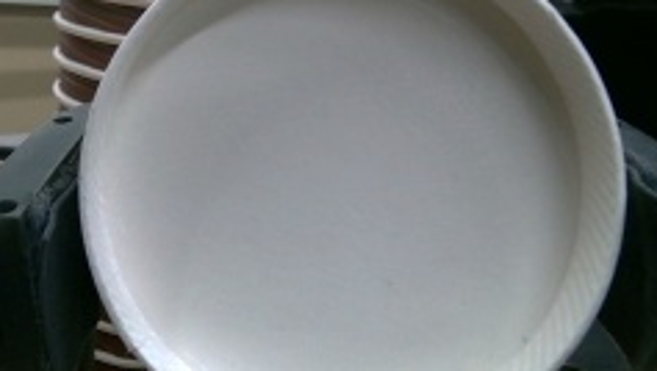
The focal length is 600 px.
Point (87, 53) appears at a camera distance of 20 cm.
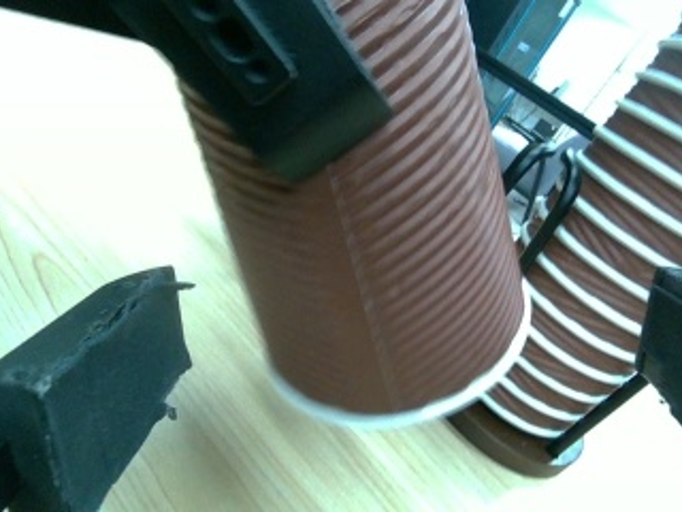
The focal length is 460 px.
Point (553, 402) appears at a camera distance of 21 cm.
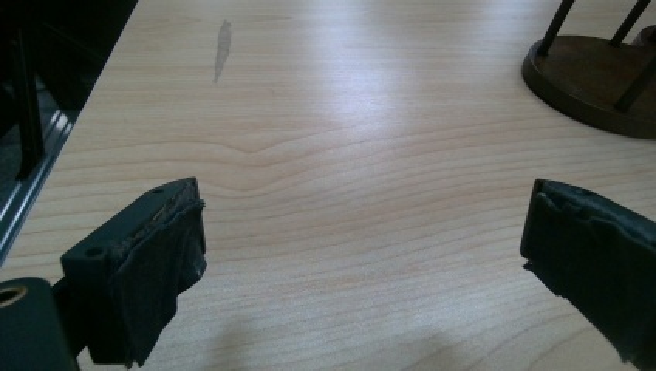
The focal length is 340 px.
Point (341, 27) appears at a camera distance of 27 cm.
